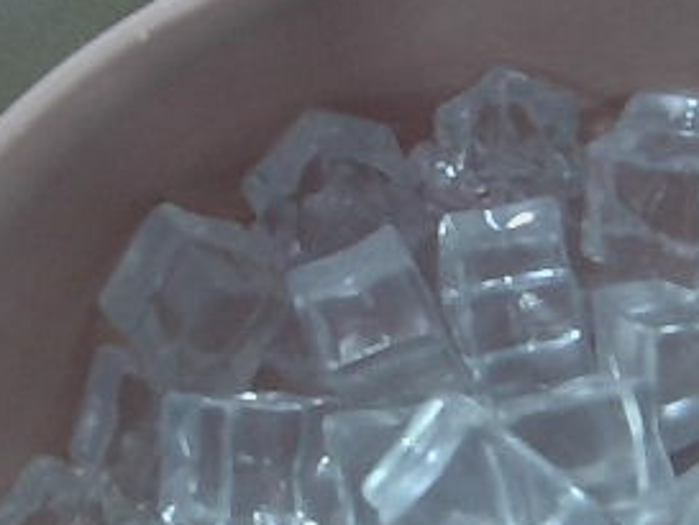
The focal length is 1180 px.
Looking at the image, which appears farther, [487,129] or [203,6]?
[487,129]

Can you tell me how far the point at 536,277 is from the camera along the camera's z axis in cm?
19.2

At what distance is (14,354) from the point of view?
7.28 inches

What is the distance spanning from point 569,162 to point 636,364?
3.5 centimetres

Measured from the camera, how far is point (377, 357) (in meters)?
0.187

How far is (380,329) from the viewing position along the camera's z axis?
0.616ft

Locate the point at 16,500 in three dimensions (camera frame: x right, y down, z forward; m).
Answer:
(-0.056, 0.040, 0.198)

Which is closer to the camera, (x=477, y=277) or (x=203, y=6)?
(x=203, y=6)

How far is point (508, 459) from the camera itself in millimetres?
163

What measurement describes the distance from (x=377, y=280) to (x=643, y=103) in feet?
0.171

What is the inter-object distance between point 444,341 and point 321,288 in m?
0.021

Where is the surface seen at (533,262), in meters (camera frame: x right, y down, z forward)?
(0.030, 0.000, 0.192)

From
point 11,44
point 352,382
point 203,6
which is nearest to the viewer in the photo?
point 203,6

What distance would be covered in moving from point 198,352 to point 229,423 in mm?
13

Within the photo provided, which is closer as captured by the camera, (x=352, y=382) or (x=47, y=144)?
(x=47, y=144)

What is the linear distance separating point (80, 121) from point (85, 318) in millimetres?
53

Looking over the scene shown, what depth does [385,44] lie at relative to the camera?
18.1cm

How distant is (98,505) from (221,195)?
0.183 feet

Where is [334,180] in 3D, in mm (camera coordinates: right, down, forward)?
(-3, -14, 198)

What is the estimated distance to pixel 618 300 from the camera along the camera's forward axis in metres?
0.192

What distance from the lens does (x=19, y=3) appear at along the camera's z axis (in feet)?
0.823

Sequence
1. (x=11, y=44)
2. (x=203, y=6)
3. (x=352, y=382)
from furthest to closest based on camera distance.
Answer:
(x=11, y=44)
(x=352, y=382)
(x=203, y=6)

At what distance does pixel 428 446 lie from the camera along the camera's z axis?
167 mm
